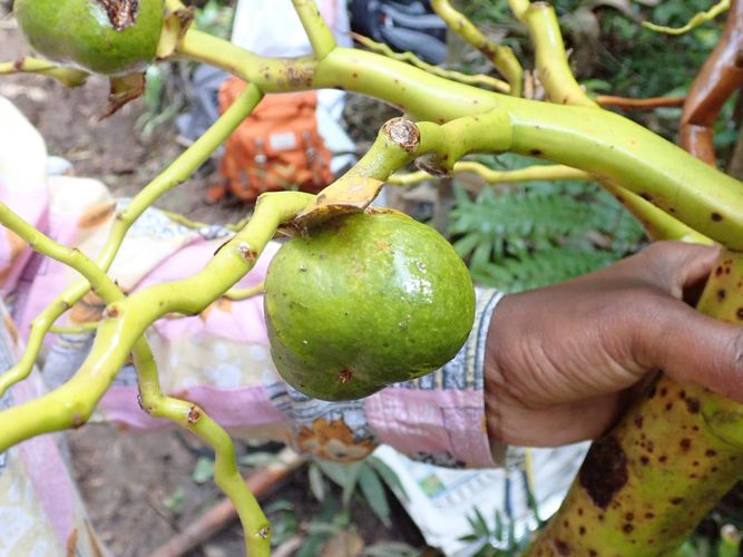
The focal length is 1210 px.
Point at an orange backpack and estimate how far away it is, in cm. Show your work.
Location: (272, 147)
Endpoints: (208, 199), (316, 107)
Apparent span = √((316 - 208)² + (199 - 107)²) = 142 px
Actual span ≈ 33.0 cm
Distance = focal length × actual span / apparent span = 1210 × 33.0 / 142 = 281.2 cm
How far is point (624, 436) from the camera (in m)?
1.122
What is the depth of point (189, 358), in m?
1.381
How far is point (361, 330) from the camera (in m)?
0.803
